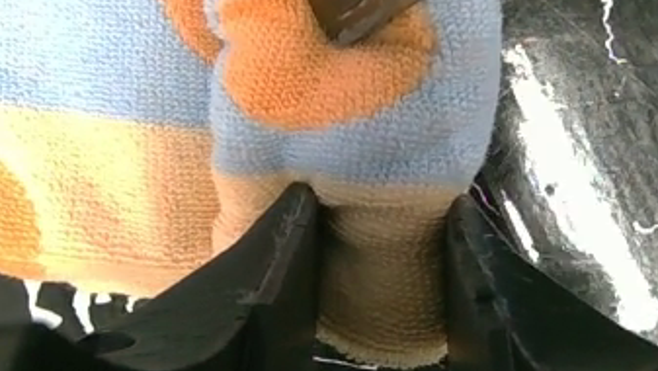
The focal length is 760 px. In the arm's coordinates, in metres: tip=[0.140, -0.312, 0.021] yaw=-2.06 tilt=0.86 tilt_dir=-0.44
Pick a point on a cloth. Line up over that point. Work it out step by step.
Cloth: at (114, 73)
Where the gripper would land: (383, 217)
Error right in the picture ≈ -0.054 m
Error up in the picture ≈ 0.028 m
Picture right, in the arm's axes = (cos(yaw), sin(yaw)) = (cos(-2.06), sin(-2.06)) = (-0.470, -0.883)
Picture up, in the arm's axes = (-sin(yaw), cos(yaw)) = (0.883, -0.470)
Move = error right × picture right + error up × picture up = -0.054 × (-0.470, -0.883) + 0.028 × (0.883, -0.470) = (0.050, 0.035) m
Target = tip + move = (0.140, -0.312) + (0.050, 0.035) = (0.190, -0.277) m
Distance to move = √(0.050² + 0.035²) = 0.061 m
Lined up already (within 0.02 m)? 0.061 ≥ 0.02, so no
